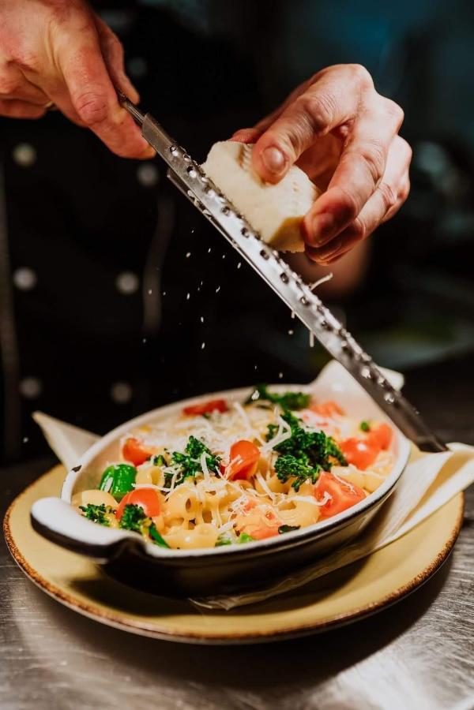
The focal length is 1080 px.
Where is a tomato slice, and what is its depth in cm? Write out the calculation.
Pixel: (336, 495)
Edge pixels: (314, 490), (363, 499)
Size in the image = √((363 - 314)² + (499 - 490)²) = 50 px
Real size ≈ 3.0 cm
Distance = focal length × real size / size in the image = 1080 × 3.0 / 50 = 64.8 cm
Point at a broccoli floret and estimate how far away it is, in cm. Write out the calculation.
Pixel: (303, 453)
Edge pixels: (267, 433), (345, 465)
Size in the image = √((345 - 267)² + (465 - 433)²) = 84 px
Real size ≈ 5.5 cm
Distance = focal length × real size / size in the image = 1080 × 5.5 / 84 = 70.7 cm
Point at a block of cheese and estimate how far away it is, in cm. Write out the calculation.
Pixel: (262, 195)
Edge pixels: (211, 148), (303, 244)
Size in the image = √((303 - 211)² + (244 - 148)²) = 133 px
Real size ≈ 7.6 cm
Distance = focal length × real size / size in the image = 1080 × 7.6 / 133 = 61.7 cm
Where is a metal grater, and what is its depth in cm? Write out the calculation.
Pixel: (283, 281)
Edge pixels: (118, 91), (434, 451)
Size in the image = √((434 - 118)² + (451 - 91)²) = 479 px
Real size ≈ 26.2 cm
Distance = focal length × real size / size in the image = 1080 × 26.2 / 479 = 59.1 cm
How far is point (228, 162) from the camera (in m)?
0.625
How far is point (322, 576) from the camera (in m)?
0.640
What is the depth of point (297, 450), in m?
0.705
